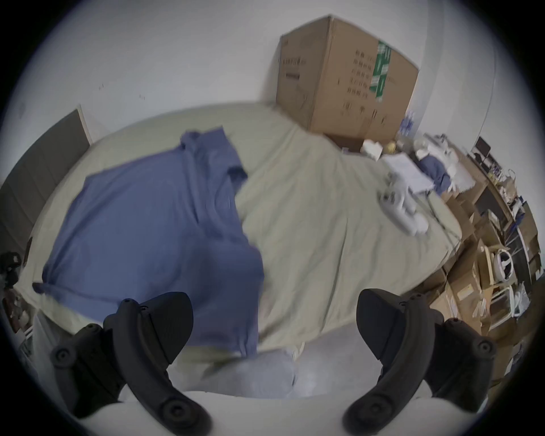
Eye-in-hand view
Q: The point at (290, 220) — depth? Use inches.
A: Approx. 11.2 inches.
Q: The point at (228, 355) — depth? Use inches.
A: Approx. 5.8 inches.
Q: The point at (369, 257) — depth? Use inches.
A: Approx. 9.8 inches.
Q: The point at (208, 322) — depth? Use inches.
A: Approx. 6.4 inches.
Q: The point at (333, 97) — depth? Use inches.
A: Approx. 18.5 inches.
Q: The point at (178, 204) — depth? Use inches.
A: Approx. 11.0 inches.
Q: Please determine how far apart the point at (226, 124) and the point at (208, 322) are. Use inches.
A: Approx. 25.1 inches.
Q: What's the distance from my viewpoint to the point at (226, 124)? Use inches.
A: Approx. 21.7 inches.
